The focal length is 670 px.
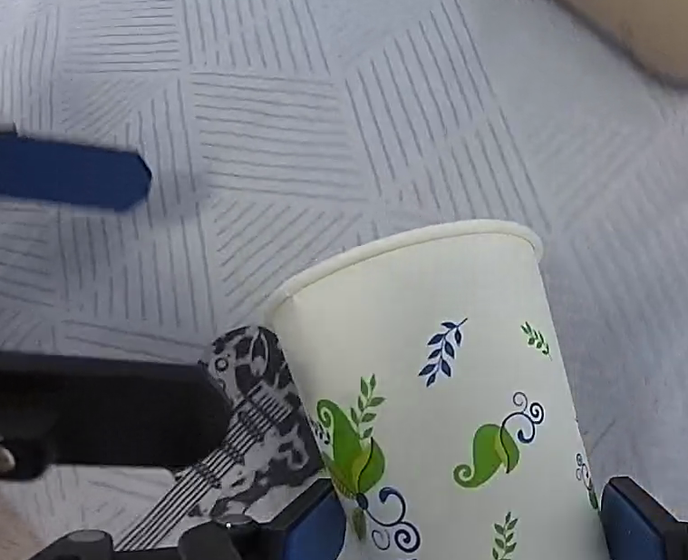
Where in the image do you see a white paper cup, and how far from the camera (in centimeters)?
(454,426), 10.9 centimeters

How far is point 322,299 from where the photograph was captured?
11.5 centimetres

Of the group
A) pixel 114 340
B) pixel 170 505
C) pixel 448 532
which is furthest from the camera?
pixel 114 340

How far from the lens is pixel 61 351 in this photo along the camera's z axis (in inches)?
8.11

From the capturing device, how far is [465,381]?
111 millimetres

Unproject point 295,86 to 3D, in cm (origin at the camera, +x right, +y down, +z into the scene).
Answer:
(-1.9, -6.9, 23.6)

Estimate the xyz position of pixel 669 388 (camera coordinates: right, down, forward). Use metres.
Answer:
(0.093, 0.031, 0.175)

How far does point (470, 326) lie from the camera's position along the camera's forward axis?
0.369 feet

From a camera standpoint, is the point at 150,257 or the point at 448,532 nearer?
the point at 448,532

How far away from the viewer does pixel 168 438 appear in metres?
0.099

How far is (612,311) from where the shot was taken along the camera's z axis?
187 millimetres

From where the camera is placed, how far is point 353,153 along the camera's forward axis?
0.221 meters

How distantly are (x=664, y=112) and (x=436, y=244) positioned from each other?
147mm

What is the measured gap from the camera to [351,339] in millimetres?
114

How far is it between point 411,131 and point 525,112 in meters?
0.039

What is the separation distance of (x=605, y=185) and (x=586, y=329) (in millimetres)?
51

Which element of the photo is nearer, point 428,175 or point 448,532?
point 448,532

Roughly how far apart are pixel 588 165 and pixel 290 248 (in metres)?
0.099
